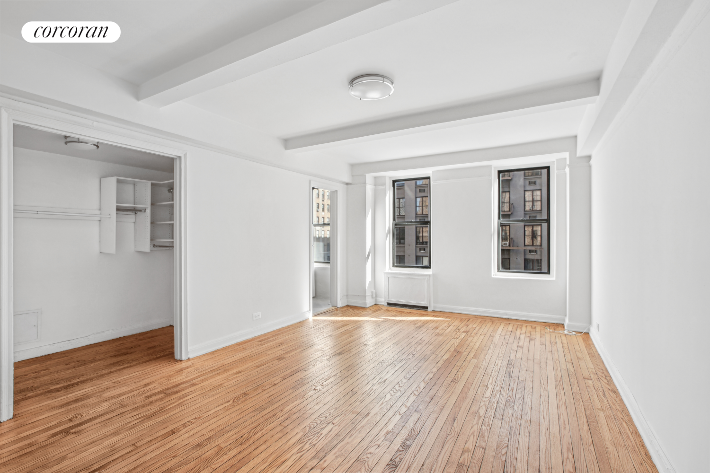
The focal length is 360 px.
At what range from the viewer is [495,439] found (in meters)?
2.42

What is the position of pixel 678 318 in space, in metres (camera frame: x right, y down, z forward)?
(1.74, 0.44, 1.93)

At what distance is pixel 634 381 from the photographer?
2.73 meters

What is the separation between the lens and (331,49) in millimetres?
2682

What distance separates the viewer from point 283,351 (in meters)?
4.22

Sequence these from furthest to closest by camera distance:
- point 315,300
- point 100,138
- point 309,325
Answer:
point 315,300, point 309,325, point 100,138

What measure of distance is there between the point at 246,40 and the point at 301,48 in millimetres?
429

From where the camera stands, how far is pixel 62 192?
4426 mm

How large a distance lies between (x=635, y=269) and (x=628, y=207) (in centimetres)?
54

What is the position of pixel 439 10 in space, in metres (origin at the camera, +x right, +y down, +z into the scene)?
(0.52, -1.39, 2.20)

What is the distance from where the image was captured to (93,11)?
88.9 inches

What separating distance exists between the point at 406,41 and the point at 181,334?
3675 millimetres

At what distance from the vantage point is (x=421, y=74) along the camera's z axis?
10.1 ft

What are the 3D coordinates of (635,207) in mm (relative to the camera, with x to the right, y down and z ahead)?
(2124, -220, 2709)

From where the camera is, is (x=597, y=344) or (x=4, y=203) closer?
(x=4, y=203)

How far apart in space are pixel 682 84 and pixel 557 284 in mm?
4170

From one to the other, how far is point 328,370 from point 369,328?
1.70m

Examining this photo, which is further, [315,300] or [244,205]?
[315,300]

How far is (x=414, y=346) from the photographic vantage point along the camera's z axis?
440 cm

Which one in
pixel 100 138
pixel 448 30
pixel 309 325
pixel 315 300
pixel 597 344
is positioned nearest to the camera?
pixel 448 30

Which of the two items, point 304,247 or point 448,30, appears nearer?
point 448,30

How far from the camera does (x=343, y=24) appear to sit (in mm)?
2100

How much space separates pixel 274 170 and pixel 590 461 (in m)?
4.61
